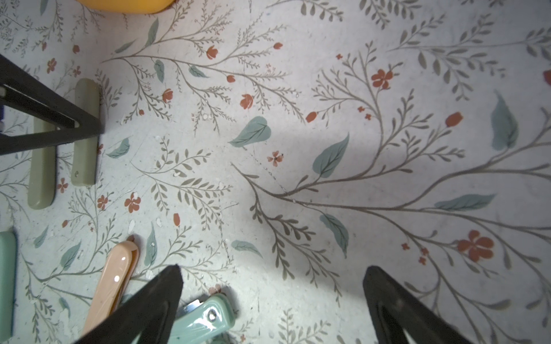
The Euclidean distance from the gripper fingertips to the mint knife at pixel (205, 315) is 2.9 inches.
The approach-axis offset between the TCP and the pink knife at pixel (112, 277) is 1.5 inches.
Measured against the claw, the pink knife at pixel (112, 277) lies left.
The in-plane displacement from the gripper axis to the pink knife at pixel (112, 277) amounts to 5.1 inches to the left and 2.2 inches down.
